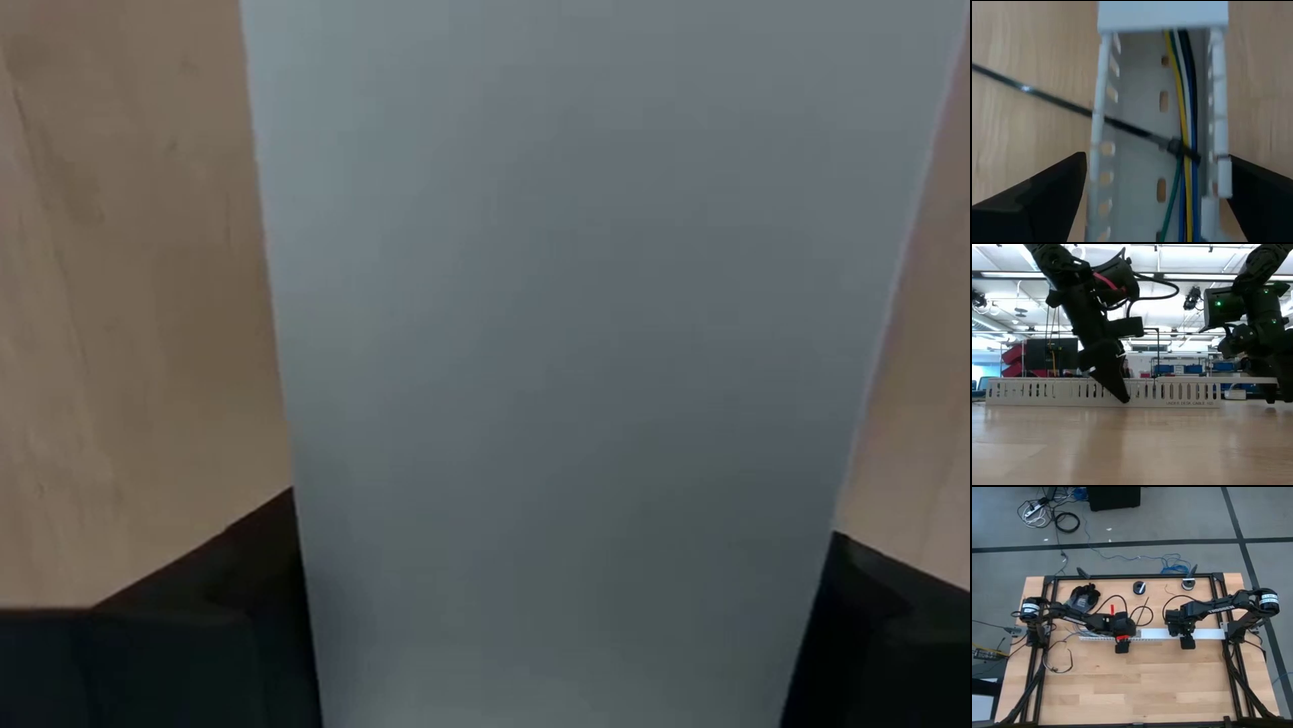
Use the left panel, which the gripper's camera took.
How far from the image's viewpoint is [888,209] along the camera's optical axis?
5.4 cm

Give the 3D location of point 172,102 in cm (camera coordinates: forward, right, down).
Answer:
(10.3, -5.1, -4.2)

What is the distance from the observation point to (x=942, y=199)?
10.1 cm

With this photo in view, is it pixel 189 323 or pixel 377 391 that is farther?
pixel 189 323

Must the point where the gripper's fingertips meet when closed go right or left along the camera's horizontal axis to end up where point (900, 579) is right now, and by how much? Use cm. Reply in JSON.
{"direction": "right", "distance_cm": 3.6}

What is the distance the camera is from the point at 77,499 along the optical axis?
130 mm

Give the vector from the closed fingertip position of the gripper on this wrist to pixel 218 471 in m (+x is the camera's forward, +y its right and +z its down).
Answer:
(0.016, -0.057, 0.002)

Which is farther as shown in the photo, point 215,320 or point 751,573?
point 215,320

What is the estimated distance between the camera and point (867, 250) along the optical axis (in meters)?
0.056

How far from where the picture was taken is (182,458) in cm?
12.5

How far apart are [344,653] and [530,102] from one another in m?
0.061

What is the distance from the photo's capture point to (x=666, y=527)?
6.6 cm

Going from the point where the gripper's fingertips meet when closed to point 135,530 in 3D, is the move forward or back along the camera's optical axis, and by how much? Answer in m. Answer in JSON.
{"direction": "forward", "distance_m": 0.023}

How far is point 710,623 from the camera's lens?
69 mm

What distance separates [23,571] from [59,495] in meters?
0.026

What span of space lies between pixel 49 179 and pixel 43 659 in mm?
101

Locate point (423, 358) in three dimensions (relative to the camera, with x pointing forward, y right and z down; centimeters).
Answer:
(6.0, -0.6, 0.0)

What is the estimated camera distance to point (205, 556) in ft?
0.220

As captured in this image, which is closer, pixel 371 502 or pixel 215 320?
pixel 371 502

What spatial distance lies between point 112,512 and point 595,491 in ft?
0.367

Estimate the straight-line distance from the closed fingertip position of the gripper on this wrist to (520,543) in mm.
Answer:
42

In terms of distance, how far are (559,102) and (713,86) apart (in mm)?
12

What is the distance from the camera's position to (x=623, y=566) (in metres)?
0.068

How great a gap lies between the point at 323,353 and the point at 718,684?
0.055m

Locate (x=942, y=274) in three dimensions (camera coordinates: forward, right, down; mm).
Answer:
(105, 71, -14)
